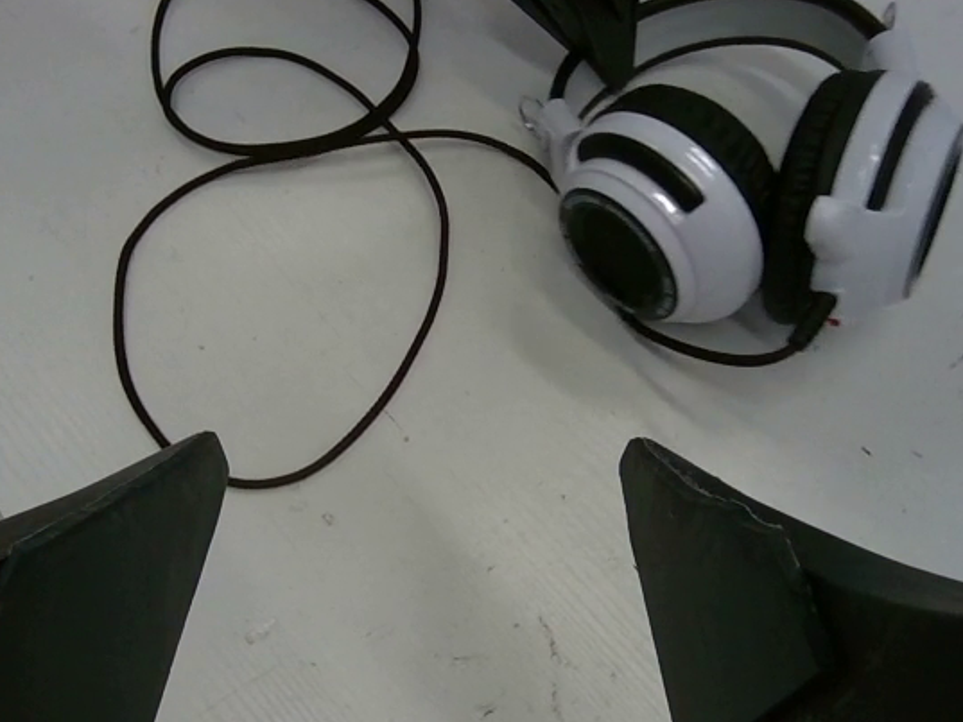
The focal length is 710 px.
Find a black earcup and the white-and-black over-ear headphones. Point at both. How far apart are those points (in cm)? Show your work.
Black earcup: at (822, 133), depth ≈ 26.0 cm
White-and-black over-ear headphones: at (684, 223), depth ≈ 26.2 cm
Gap across the image ≈ 6.2 cm
Depth gap = 26.2 − 26.0 = 0.2 cm
Distance = √(gap across the image² + depth gap²) = √(6.2² + 0.2²) = 6.2 cm
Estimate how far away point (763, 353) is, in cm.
31.3
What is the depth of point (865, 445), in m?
0.304
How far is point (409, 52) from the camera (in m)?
0.402
